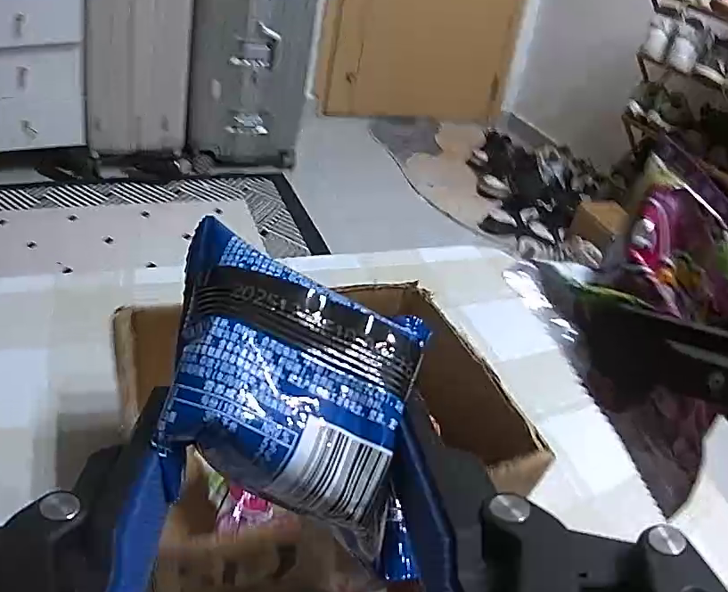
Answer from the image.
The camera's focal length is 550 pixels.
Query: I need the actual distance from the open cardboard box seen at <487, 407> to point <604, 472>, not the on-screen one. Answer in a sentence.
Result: Point <604, 472> lies at a distance from the open cardboard box seen at <487, 407> of about 0.21 m.
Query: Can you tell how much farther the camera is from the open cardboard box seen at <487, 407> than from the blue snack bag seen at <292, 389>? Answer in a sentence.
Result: In this image, the open cardboard box seen at <487, 407> is behind the blue snack bag seen at <292, 389> by roughly 0.26 m.
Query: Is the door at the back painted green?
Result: No, the door at the back is a tan, wood-like colour.
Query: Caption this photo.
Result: Gripper holding a snack packet above a box
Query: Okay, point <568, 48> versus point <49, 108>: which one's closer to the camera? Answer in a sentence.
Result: Point <568, 48> and point <49, 108> differ in depth, and the closer of them is point <49, 108>.
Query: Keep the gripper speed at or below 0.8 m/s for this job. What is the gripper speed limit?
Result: The gripper speed limit is 0.8 m/s.
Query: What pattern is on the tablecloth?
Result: pale checks
